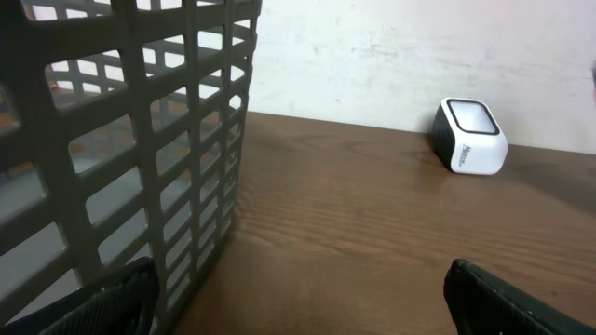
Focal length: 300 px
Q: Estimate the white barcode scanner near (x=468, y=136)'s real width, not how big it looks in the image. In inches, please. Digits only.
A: 4.6
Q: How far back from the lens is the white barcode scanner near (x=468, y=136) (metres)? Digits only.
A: 0.455
